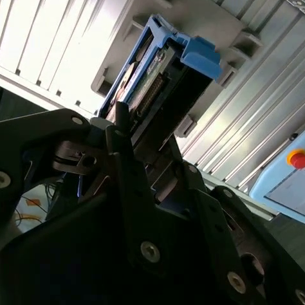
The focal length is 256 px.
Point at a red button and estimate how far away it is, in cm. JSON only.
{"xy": [299, 160], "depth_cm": 46.2}
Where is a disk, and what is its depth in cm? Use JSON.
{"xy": [164, 67], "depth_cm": 12.7}
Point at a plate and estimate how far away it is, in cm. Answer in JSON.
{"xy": [186, 15], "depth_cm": 39.0}
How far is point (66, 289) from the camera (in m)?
0.056
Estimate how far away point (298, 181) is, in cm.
51.8
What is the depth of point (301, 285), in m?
0.085
